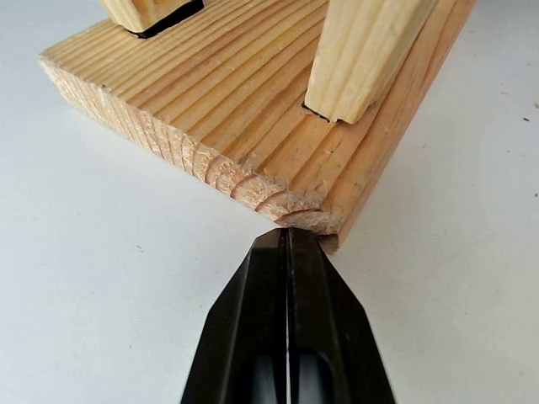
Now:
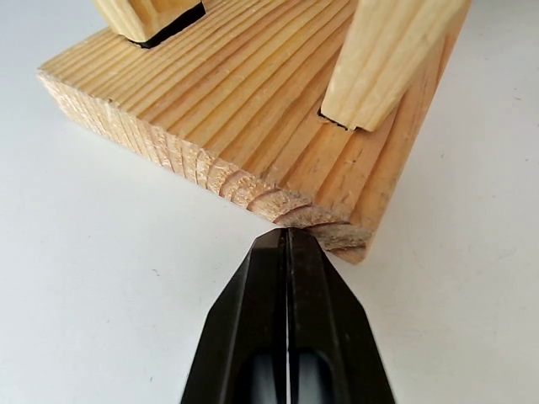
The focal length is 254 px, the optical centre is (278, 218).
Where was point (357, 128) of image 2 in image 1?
[338, 120]
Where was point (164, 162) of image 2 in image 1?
[154, 148]
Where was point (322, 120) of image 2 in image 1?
[306, 112]
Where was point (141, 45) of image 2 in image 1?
[139, 35]
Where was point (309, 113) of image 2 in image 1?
[293, 104]
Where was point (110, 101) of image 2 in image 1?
[103, 86]
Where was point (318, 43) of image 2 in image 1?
[309, 37]
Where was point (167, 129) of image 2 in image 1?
[153, 114]
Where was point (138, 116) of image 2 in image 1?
[128, 101]
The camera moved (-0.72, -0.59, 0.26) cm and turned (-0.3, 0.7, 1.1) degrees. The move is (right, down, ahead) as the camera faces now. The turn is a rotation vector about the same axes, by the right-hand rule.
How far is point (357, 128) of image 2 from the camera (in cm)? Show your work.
Same point in image 1: (338, 120)
Lens distortion: small
With the camera's turn undone = (338, 120) rotated by (0.3, -0.7, -1.1) degrees = (333, 118)
Disparity in x = 333 − 357 = -24 px
Pixels from centre = 333 − 278 = 55 px
Depth = (focal length × move right − pixels from centre × move ahead) / disparity = (254 × (-0.72) − 55 × 0.26) / (-24) = (-182.88 − 14.3) / (-24) = -197.18 / (-24) = 8.2 cm
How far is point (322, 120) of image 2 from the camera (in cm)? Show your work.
Same point in image 1: (306, 112)
Lens distortion: small
With the camera's turn undone = (306, 112) rotated by (0.3, -0.7, -1.1) degrees = (301, 110)
Disparity in x = 301 − 322 = -21 px
Pixels from centre = 301 − 278 = 23 px
Depth = (focal length × move right − pixels from centre × move ahead) / disparity = (254 × (-0.72) − 23 × 0.26) / (-21) = (-182.88 − 5.98) / (-21) = -188.86 / (-21) = 9.0 cm
